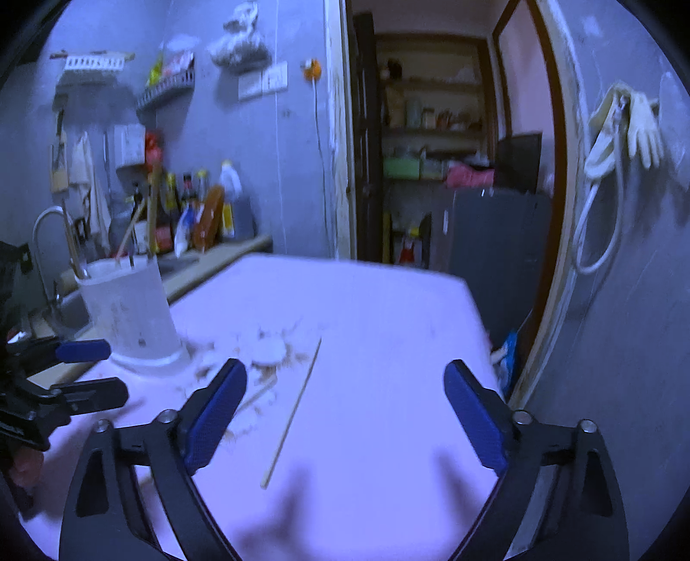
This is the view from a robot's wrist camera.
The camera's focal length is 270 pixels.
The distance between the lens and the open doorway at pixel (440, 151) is 1.61 m.
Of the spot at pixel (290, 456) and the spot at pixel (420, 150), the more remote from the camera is the spot at pixel (420, 150).
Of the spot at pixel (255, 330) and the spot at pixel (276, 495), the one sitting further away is the spot at pixel (255, 330).
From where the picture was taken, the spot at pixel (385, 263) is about 1.79 m away.
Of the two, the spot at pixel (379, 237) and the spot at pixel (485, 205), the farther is the spot at pixel (379, 237).
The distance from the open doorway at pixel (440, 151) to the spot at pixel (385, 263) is 0.91 m.
